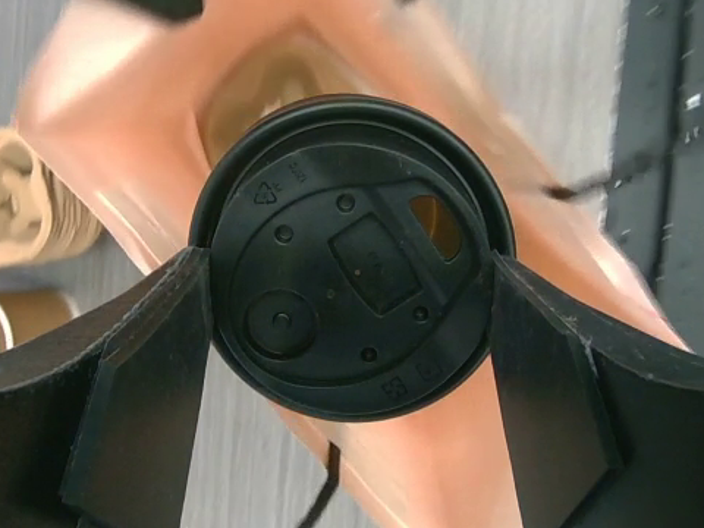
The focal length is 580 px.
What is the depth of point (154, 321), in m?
0.096
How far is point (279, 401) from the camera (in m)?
0.141
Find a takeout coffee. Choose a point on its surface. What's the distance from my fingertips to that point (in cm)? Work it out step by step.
Where the fingertips would meet: pixel (350, 261), depth ≈ 14.9 cm
Takeout coffee: pixel (357, 233), depth ≈ 13.9 cm
Forward = object depth − fingertip depth = 13.9 − 14.9 = -1.0 cm
Right of the fingertips ≈ 0.2 cm
Down from the fingertips ≈ -0.8 cm
Total distance = √(forward² + right² + down²) = √((-1.0)² + 0.2² + (-0.8)²) = 1.3 cm
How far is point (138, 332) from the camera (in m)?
0.091
